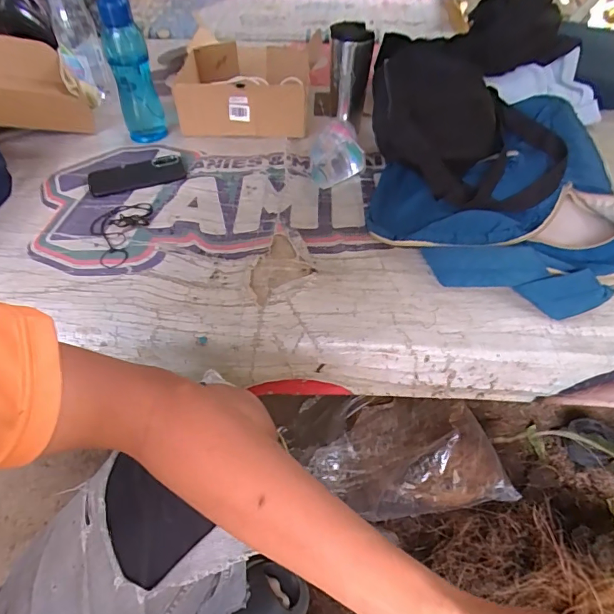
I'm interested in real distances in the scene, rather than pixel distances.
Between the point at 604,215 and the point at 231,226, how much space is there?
0.56 m

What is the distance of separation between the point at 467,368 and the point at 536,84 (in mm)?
662

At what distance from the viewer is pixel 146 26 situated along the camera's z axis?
134.8 cm

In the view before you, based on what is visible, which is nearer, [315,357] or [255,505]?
[255,505]

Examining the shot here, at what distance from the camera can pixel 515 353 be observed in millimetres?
551

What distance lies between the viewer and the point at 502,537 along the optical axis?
65.7cm

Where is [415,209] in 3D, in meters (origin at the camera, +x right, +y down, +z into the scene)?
(0.168, -0.150, 0.696)

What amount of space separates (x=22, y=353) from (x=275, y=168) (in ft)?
2.10

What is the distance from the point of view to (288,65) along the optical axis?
105.9 cm

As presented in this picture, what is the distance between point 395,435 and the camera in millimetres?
629

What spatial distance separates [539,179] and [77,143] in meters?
0.82

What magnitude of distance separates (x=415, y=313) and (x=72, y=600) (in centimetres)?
47.7

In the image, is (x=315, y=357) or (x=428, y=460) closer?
(x=315, y=357)

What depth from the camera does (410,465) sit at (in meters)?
0.69

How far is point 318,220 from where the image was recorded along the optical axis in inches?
28.57

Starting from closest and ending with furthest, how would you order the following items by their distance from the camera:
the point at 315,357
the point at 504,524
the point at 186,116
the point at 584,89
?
the point at 315,357 → the point at 504,524 → the point at 186,116 → the point at 584,89

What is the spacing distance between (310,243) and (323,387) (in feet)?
0.74

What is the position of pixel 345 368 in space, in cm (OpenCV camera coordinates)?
(5.1, 8.2, 58.1)

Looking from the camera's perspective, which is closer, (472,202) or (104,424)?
(104,424)

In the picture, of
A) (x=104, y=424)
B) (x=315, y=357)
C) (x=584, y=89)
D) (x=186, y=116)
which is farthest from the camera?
(x=584, y=89)

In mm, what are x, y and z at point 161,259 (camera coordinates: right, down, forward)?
(-212, -69, 633)

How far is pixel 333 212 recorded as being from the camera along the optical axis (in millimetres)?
743

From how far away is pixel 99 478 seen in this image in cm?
37.3
